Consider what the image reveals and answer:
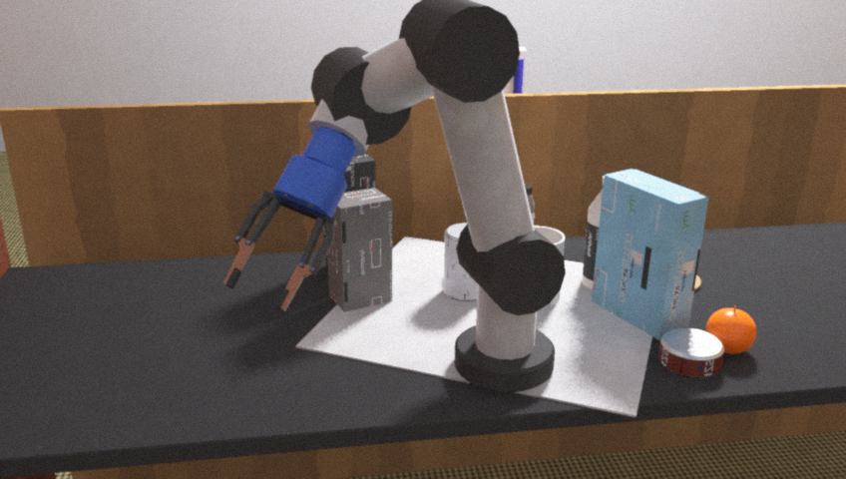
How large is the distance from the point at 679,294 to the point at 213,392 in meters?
0.673

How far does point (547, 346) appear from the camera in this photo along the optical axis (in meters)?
1.103

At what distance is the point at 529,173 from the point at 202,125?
65.7 centimetres

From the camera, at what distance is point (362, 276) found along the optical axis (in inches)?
49.46

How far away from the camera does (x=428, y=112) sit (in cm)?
157.8

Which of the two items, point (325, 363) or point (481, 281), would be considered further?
point (325, 363)

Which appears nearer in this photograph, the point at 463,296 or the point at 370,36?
the point at 463,296

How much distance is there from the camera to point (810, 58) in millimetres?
4278

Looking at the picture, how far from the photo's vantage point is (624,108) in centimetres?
163.7

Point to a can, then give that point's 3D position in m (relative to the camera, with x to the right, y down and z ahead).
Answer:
[690,352], at (0.365, 0.154, 1.097)

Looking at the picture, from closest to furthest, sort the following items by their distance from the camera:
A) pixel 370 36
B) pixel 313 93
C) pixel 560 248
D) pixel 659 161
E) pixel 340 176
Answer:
pixel 340 176
pixel 313 93
pixel 560 248
pixel 659 161
pixel 370 36

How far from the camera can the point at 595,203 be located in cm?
130.9

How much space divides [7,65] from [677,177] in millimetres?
3639

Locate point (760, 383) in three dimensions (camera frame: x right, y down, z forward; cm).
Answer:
(45.8, 19.6, 109.2)

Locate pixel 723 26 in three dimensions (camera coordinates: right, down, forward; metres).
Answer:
(1.565, -1.108, 4.190)

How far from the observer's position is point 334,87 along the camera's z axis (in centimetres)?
97.3

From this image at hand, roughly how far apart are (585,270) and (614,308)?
0.357 ft

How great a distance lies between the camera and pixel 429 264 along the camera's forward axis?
56.29 inches
